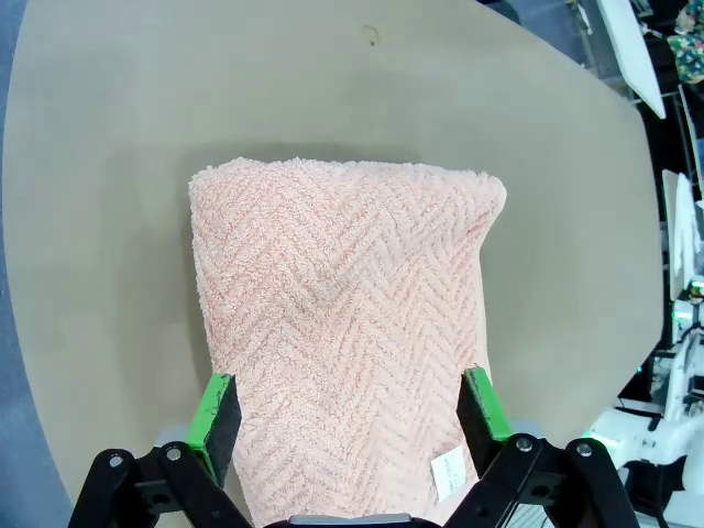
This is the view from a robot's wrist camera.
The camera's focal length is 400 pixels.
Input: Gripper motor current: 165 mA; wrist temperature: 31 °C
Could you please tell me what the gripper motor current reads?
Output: The gripper motor current reads 165 mA.
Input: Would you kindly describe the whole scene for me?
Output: A folded, light pink towel with a zigzag texture lies on a beige, rounded table. Two black gripper fingers with bright green tips reach in from the bottom of the view, one on each side of the towel. Some white equipment and other clutter can be seen beyond the table on the right.
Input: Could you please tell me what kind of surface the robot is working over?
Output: It is working over a plain beige tabletop with a rounded edge.
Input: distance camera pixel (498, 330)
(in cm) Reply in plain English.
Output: Approximately 36.8 cm.
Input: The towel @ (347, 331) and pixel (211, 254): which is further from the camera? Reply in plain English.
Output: That's the towel @ (347, 331).
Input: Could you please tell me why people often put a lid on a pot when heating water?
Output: A lid keeps heat and steam in, so the water boils sooner.
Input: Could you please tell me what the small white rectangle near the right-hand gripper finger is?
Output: It appears to be a fabric label or tag.
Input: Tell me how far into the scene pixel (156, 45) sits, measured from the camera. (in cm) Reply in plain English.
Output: I'd estimate 19.4 cm.
